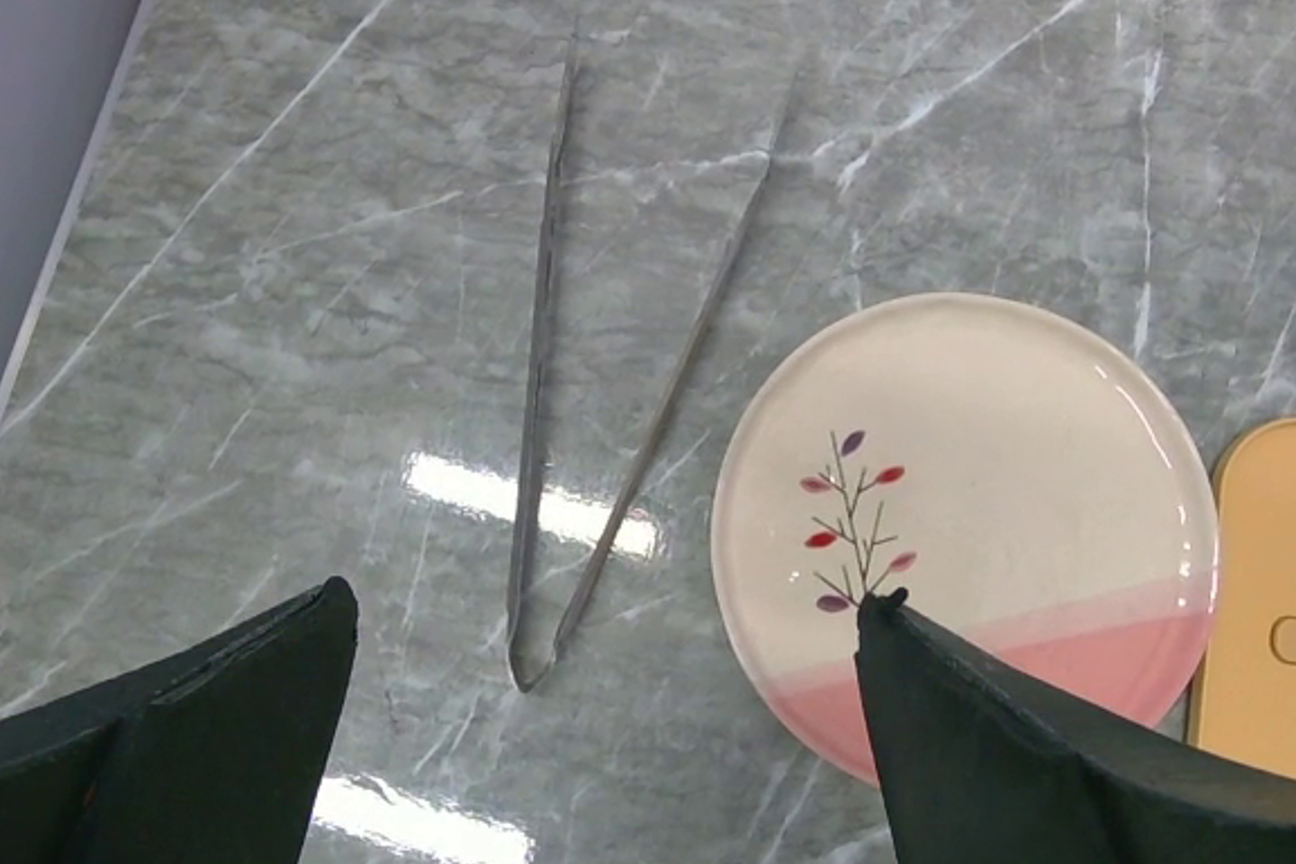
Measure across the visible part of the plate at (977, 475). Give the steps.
True span ≈ 20.8 cm
Edge pixels: (714, 574), (1206, 476)
Span in the image = √((1206 − 714)² + (574 − 476)²) = 502 px
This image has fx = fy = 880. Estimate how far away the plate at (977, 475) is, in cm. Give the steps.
Depth = focal length × true span / span in the image = 880 × 20.8 / 502 = 36.5 cm
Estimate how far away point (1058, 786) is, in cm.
7.8
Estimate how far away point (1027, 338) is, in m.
0.371
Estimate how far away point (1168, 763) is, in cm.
7.9
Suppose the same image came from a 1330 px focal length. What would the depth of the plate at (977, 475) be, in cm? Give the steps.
Depth = focal length × true span / span in the image = 1330 × 20.8 / 502 = 55.1 cm
